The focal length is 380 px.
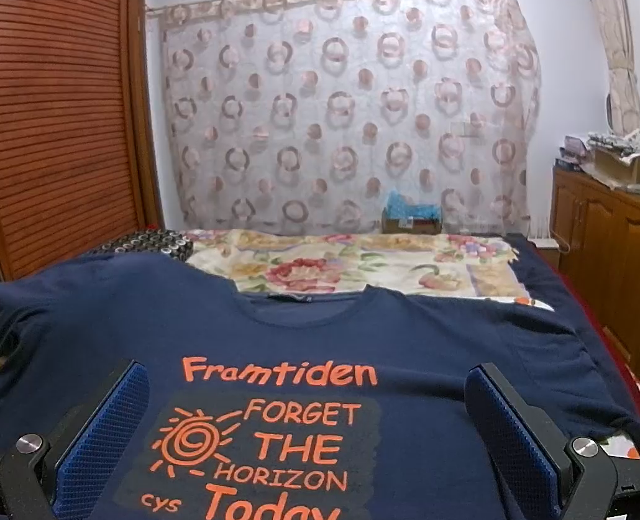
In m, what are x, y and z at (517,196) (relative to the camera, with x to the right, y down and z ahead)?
(1.159, -0.365, 2.010)

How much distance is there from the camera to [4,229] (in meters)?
0.75

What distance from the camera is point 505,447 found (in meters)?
0.08

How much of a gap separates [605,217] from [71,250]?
2.14 meters

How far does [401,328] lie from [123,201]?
1.24m

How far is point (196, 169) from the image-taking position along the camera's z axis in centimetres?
227.9

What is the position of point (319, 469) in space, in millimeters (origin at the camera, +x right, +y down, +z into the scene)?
(0, 149, 243)

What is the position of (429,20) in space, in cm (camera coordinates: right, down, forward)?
(62.6, -132.9, 177.8)

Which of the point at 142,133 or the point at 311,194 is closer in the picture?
the point at 142,133

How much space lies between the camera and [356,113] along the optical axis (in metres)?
2.04

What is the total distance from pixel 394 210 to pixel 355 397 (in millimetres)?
1879

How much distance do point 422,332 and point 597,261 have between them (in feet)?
5.42

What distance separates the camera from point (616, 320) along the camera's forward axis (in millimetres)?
1303

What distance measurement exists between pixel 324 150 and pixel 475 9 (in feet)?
4.07

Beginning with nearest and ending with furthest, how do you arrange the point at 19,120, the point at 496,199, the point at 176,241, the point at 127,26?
the point at 176,241 → the point at 19,120 → the point at 127,26 → the point at 496,199

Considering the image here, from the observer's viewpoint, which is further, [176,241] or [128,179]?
[128,179]

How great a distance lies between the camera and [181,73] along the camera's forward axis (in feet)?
6.79

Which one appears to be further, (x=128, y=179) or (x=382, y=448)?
(x=128, y=179)

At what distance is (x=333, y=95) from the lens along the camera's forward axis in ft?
6.64

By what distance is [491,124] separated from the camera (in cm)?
190.6

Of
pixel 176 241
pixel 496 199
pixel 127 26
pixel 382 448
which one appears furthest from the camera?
pixel 496 199

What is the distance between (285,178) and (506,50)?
60.07 inches

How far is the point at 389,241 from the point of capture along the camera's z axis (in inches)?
58.94
